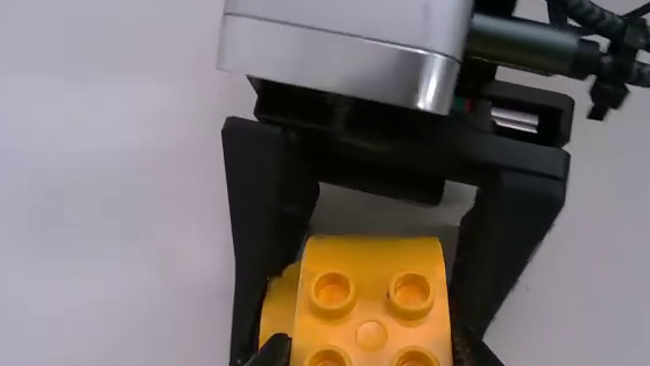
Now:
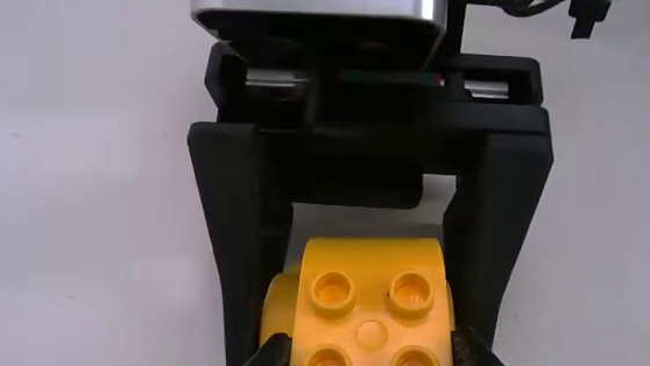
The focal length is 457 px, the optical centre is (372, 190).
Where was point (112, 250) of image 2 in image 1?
[176, 201]
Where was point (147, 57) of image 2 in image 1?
[205, 18]
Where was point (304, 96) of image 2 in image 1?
moved
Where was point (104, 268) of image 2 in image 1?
[169, 217]
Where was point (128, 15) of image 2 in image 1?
out of view
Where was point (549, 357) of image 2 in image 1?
[568, 335]
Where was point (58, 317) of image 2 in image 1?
[131, 257]
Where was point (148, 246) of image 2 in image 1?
[208, 200]
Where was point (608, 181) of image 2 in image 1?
[642, 176]
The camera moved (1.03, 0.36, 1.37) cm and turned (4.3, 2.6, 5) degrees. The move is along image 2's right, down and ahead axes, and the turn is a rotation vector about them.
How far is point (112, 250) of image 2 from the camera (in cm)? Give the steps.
Match in image 1: (176, 201)
Lens distortion: small
Corrected for the turn = (176, 201) rotated by (-4.3, -2.6, -5) degrees = (153, 254)
Parallax in x = 153 - 112 = 41 px
Pixels from centre = 153 - 372 = -219 px
Depth = (focal length · move right - pixels from centre · move ahead) / parallax = (457 · 1.03 - (-219) · 1.37) / 41 = (470.71 - (-300.03)) / 41 = 770.74 / 41 = 18.8 cm
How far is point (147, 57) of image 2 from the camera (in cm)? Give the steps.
Match in image 1: (205, 18)
Lens distortion: small
Corrected for the turn = (205, 18) rotated by (-4.3, -2.6, -5) degrees = (173, 69)
Parallax in x = 173 - 147 = 26 px
Pixels from centre = 173 - 372 = -199 px
Depth = (focal length · move right - pixels from centre · move ahead) / parallax = (457 · 1.03 - (-199) · 1.37) / 26 = (470.71 - (-272.63)) / 26 = 743.34 / 26 = 28.6 cm
